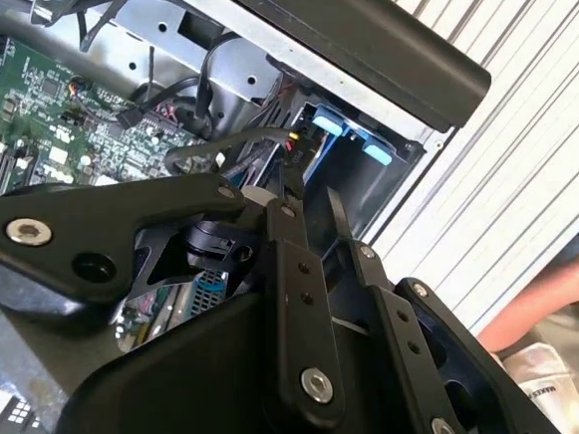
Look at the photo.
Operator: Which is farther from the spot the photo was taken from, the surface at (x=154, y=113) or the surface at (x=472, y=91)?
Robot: The surface at (x=154, y=113).
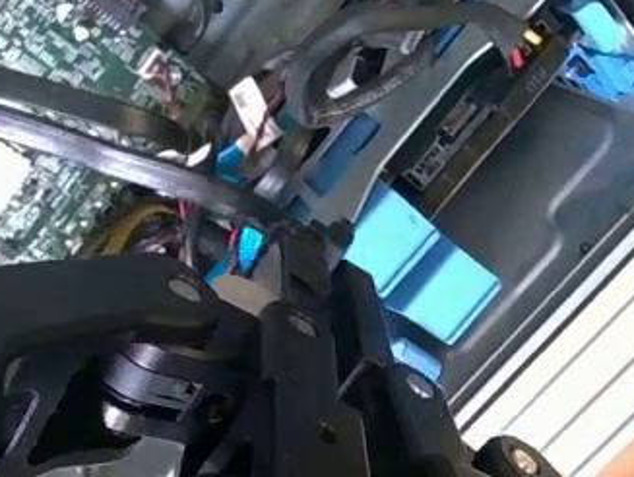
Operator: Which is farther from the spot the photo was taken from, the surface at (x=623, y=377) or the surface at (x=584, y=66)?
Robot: The surface at (x=623, y=377).
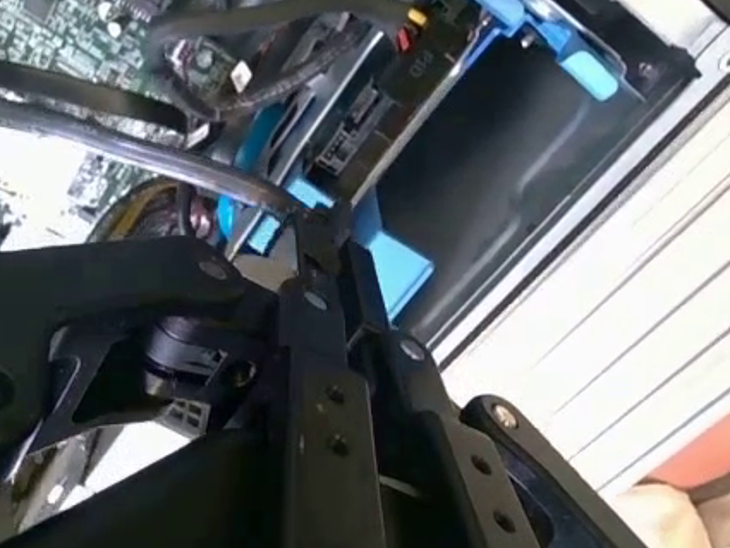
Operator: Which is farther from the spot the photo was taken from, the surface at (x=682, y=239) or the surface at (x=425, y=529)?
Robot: The surface at (x=682, y=239).
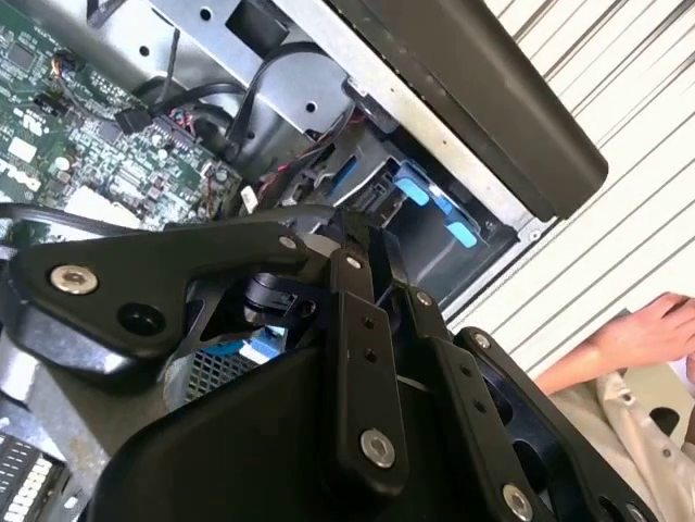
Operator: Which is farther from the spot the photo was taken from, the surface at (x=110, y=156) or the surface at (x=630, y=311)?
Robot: The surface at (x=630, y=311).
